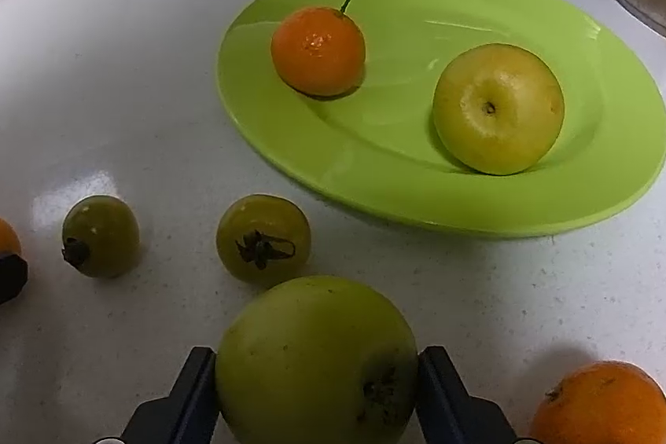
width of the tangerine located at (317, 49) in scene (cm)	4.1
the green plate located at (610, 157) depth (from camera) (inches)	6.8
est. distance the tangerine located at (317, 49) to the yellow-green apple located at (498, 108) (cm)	7.8
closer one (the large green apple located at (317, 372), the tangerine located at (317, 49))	large green apple
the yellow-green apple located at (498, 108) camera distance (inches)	6.0
